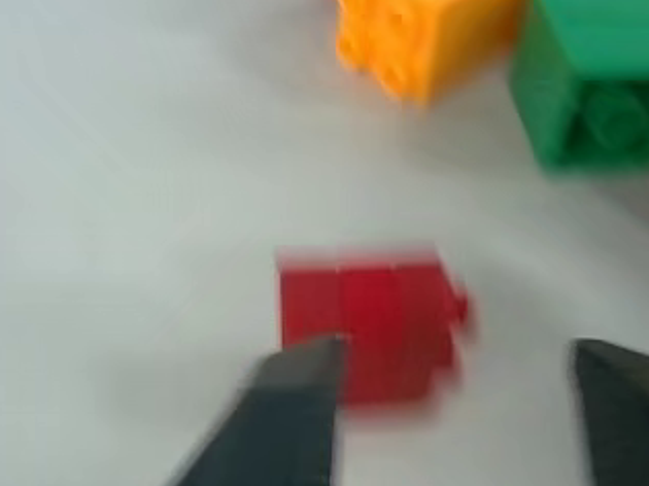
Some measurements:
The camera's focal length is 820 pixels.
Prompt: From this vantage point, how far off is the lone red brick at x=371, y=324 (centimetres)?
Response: 14.1 centimeters

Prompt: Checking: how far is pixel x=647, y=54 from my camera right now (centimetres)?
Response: 18.4 centimeters

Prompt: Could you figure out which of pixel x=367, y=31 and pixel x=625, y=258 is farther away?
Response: pixel x=367, y=31

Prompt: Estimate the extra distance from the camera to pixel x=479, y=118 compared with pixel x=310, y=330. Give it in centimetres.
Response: 7.2 centimeters

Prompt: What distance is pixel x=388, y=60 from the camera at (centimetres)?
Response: 21.8 centimeters

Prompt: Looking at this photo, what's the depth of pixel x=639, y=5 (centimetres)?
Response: 19.6 centimeters

